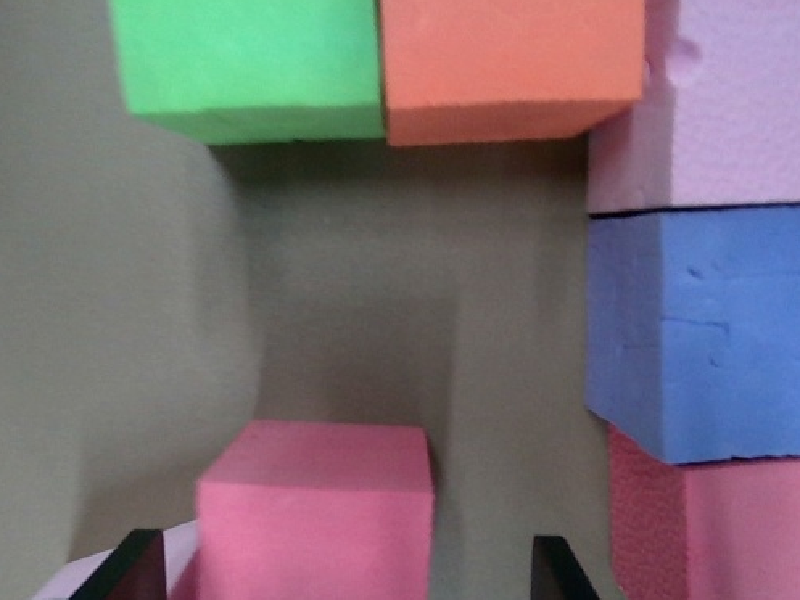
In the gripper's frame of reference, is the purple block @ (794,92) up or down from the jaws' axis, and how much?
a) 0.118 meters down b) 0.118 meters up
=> b) 0.118 meters up
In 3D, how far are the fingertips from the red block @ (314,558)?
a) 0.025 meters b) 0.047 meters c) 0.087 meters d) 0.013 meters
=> d) 0.013 meters
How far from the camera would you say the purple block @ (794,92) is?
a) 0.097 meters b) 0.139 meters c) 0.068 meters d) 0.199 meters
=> b) 0.139 meters
